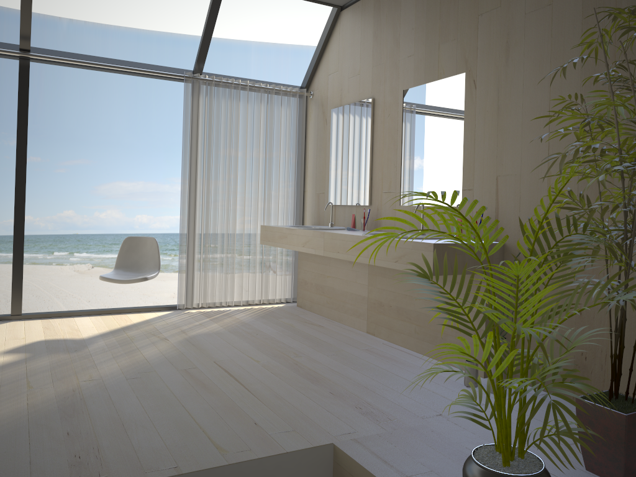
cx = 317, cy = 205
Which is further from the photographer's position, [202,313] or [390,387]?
[202,313]

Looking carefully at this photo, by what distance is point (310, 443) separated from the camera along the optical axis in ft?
7.22

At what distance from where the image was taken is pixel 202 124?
4.88m

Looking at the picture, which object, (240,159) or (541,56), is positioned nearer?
(541,56)

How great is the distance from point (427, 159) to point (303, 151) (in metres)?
1.76

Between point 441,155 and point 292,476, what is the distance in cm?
230

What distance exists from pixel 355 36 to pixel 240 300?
2.57 meters

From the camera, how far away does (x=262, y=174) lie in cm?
516

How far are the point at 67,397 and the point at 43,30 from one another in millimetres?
13325

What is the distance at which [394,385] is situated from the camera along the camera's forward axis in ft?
9.74

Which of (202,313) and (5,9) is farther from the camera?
(5,9)

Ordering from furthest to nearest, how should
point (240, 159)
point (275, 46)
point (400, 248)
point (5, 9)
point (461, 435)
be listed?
point (275, 46) > point (5, 9) > point (240, 159) > point (400, 248) > point (461, 435)

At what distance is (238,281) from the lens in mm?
5068

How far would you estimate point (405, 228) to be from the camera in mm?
4036

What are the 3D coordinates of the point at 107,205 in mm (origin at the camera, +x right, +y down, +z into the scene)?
(-5450, -6, 14210)

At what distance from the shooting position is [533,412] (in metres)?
1.39

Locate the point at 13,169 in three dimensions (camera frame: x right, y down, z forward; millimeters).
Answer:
(-7352, -875, 13269)

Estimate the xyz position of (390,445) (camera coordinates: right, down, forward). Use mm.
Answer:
(291, 964, 2214)

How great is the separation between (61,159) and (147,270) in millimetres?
10786

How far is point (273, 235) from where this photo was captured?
15.8 feet

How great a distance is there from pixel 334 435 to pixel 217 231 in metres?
2.91

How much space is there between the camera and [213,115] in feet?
16.1

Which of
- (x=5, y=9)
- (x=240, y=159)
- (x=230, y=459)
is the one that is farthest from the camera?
(x=5, y=9)
